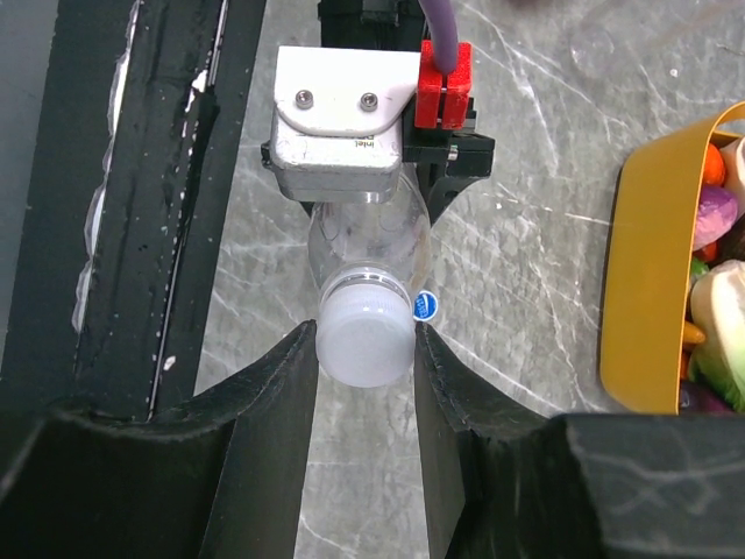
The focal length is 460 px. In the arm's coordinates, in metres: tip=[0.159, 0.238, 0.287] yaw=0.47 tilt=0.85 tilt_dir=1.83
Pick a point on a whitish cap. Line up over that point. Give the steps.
Whitish cap: at (363, 338)
Spot straight below the gripper: (364, 333)
Error right in the image ≈ -0.004 m
Error up in the image ≈ 0.002 m
Image right, in the arm's axes = (cos(yaw), sin(yaw)) = (cos(0.47), sin(0.47)) = (0.892, 0.453)
Image up, in the arm's axes = (-sin(yaw), cos(yaw)) = (-0.453, 0.892)
Move = error right × image right + error up × image up = -0.004 × (0.892, 0.453) + 0.002 × (-0.453, 0.892) = (-0.004, 0.000) m
Target = tip + move = (0.159, 0.238) + (-0.004, 0.000) = (0.155, 0.238) m
Length of the move = √((-0.004)² + 0.000²) = 0.004 m
Lined up before the move (within 0.02 m)? 0.004 < 0.02, so yes
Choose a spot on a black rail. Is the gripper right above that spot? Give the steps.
Black rail: at (153, 198)
Spot straight below the gripper: (364, 333)
Error right in the image ≈ -0.132 m
Error up in the image ≈ 0.075 m
Image right, in the arm's axes = (cos(yaw), sin(yaw)) = (cos(0.47), sin(0.47)) = (0.892, 0.453)
Image up, in the arm's axes = (-sin(yaw), cos(yaw)) = (-0.453, 0.892)
Move = error right × image right + error up × image up = -0.132 × (0.892, 0.453) + 0.075 × (-0.453, 0.892) = (-0.152, 0.007) m
Target = tip + move = (0.159, 0.238) + (-0.152, 0.007) = (0.007, 0.245) m
Length of the move = √((-0.152)² + 0.007²) = 0.152 m
Lined up (within 0.02 m)? 0.152 ≥ 0.02, so no
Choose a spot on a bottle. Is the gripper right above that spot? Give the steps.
Bottle: at (367, 239)
Spot straight below the gripper: (364, 333)
Error right in the image ≈ 0.010 m
Error up in the image ≈ 0.032 m
Image right, in the arm's axes = (cos(yaw), sin(yaw)) = (cos(0.47), sin(0.47)) = (0.892, 0.453)
Image up, in the arm's axes = (-sin(yaw), cos(yaw)) = (-0.453, 0.892)
Move = error right × image right + error up × image up = 0.010 × (0.892, 0.453) + 0.032 × (-0.453, 0.892) = (-0.006, 0.033) m
Target = tip + move = (0.159, 0.238) + (-0.006, 0.033) = (0.153, 0.271) m
Length of the move = √((-0.006)² + 0.033²) = 0.034 m
Lined up (within 0.02 m)? 0.034 ≥ 0.02, so no
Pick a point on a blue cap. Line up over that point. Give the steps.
Blue cap: at (425, 305)
Spot straight below the gripper: (364, 333)
Error right in the image ≈ 0.108 m
Error up in the image ≈ -0.022 m (measured in the arm's xy plane; from this camera angle, the point appears above the landing spot)
Image right, in the arm's axes = (cos(yaw), sin(yaw)) = (cos(0.47), sin(0.47)) = (0.892, 0.453)
Image up, in the arm's axes = (-sin(yaw), cos(yaw)) = (-0.453, 0.892)
Move = error right × image right + error up × image up = 0.108 × (0.892, 0.453) + (-0.022) × (-0.453, 0.892) = (0.106, 0.029) m
Target = tip + move = (0.159, 0.238) + (0.106, 0.029) = (0.265, 0.267) m
Length of the move = √(0.106² + 0.029²) = 0.110 m
Lined up before the move (within 0.02 m)? 0.110 ≥ 0.02, so no
